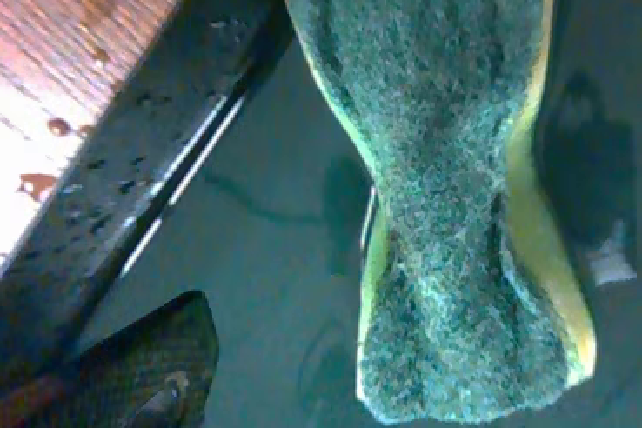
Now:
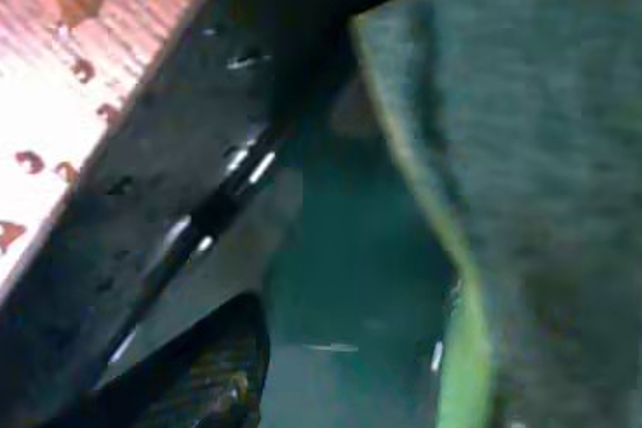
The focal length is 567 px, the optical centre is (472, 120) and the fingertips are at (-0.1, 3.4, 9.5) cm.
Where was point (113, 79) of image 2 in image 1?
[122, 61]
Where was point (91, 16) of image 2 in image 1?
[107, 17]
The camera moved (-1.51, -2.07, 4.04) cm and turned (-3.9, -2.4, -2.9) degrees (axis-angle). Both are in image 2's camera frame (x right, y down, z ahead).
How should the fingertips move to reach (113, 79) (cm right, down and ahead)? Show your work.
Same point in image 1: (122, 61)
Lens distortion: small
With the camera's turn undone = (122, 61) rotated by (3.9, 2.4, 2.9) degrees = (155, 7)
Disparity in y = 7 - 79 = -72 px
Pixels from centre = 7 - 120 = -113 px
Depth = (focal length * move down - pixels from centre * move ahead) / disparity = (567 * (-2.07) - (-113) * 4.04) / (-72) = (-1173.69 - (-456.52)) / (-72) = -717.17 / (-72) = 10.0 cm
Right of the camera = (x - centre x) * depth / focal length = (113 - 472) * 10.0 / 567 = -6.3 cm
Down from the camera = (y - centre y) * depth / focal length = (79 - 120) * 10.0 / 567 = -0.7 cm
Offset = (right, down, depth) - fingertips = (-6.3, -0.7, 10.0) - (-0.1, 3.4, 9.5) = (-6.2, -4.1, 0.5) cm
If I closed now, would that point be between the fingertips? no
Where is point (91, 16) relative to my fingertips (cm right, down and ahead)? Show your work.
Same point in image 1: (107, 17)
Lens distortion: small
With the camera's turn undone = (107, 17) rotated by (3.9, 2.4, 2.9) degrees = (141, -38)
Disparity in y = -38 - 16 = -54 px
Pixels from centre = -38 - 120 = -158 px
Depth = (focal length * move down - pixels from centre * move ahead) / disparity = (567 * (-2.07) - (-158) * 4.04) / (-54) = (-1173.69 - (-638.32)) / (-54) = -535.37 / (-54) = 9.9 cm
Right of the camera = (x - centre x) * depth / focal length = (91 - 472) * 9.9 / 567 = -6.7 cm
Down from the camera = (y - centre y) * depth / focal length = (16 - 120) * 9.9 / 567 = -1.8 cm
Offset = (right, down, depth) - fingertips = (-6.7, -1.8, 9.9) - (-0.1, 3.4, 9.5) = (-6.6, -5.2, 0.4) cm
If I closed now, would that point be between the fingertips? no
